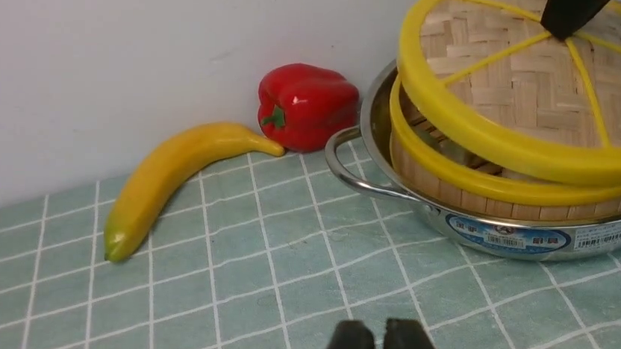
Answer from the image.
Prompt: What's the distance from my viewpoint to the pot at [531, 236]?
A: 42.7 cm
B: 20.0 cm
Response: A

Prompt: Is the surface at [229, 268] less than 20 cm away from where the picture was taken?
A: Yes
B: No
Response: B

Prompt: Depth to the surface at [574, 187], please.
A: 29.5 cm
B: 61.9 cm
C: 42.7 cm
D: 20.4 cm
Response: C

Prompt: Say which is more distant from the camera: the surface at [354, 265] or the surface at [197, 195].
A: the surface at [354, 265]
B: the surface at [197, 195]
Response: B

